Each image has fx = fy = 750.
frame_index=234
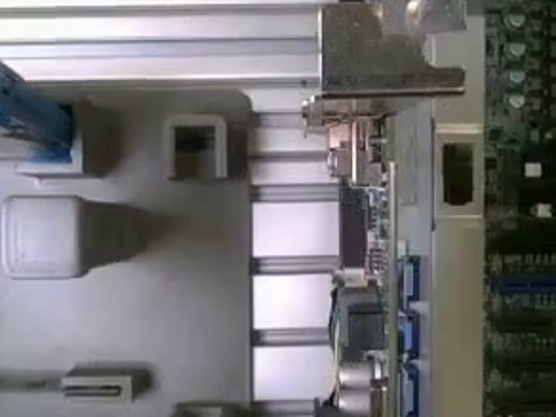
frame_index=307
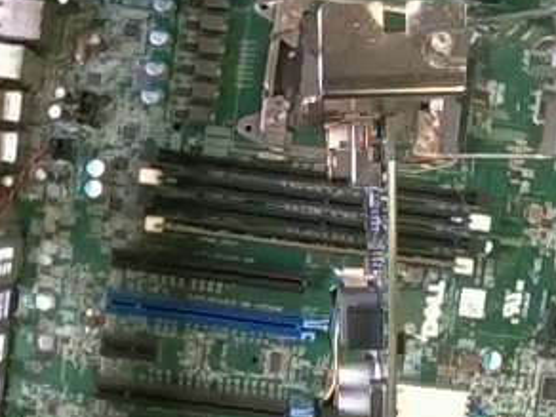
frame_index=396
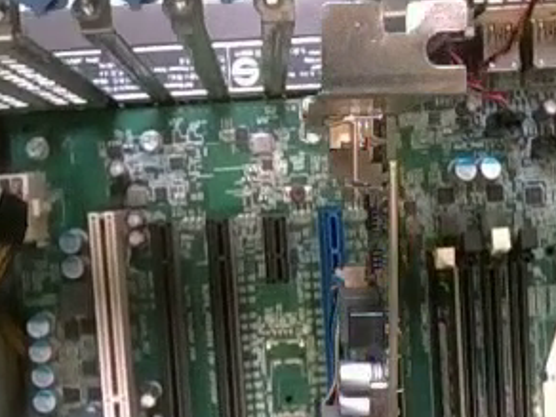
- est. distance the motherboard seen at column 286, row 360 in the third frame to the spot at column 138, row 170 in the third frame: 90mm
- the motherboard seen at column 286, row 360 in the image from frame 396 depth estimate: 278mm
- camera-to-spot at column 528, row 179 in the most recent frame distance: 280mm
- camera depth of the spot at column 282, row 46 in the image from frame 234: 412mm
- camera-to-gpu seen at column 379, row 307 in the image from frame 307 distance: 144mm
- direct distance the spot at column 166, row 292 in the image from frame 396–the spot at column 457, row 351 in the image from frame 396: 111mm
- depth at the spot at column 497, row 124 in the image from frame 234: 389mm
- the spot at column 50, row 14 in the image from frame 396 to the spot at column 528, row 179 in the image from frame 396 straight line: 184mm
